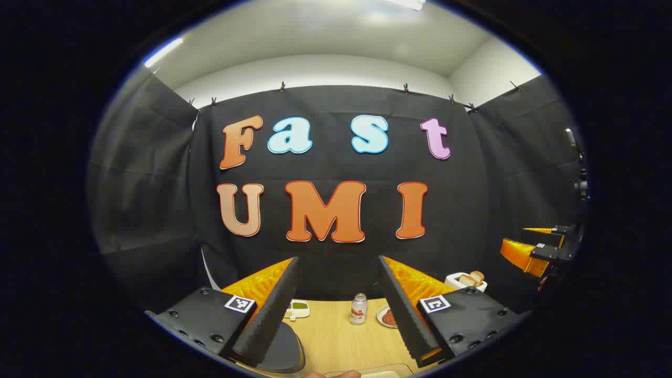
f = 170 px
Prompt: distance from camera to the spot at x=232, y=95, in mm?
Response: roughly 877 millimeters

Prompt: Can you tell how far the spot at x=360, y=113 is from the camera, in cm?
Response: roughly 77.5 centimeters

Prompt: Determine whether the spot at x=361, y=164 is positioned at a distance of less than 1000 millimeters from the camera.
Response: yep

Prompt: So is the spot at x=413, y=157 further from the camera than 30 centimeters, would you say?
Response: yep

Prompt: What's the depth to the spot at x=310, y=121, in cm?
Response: roughly 79.2 centimeters

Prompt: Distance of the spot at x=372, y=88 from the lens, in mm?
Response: roughly 801 millimeters

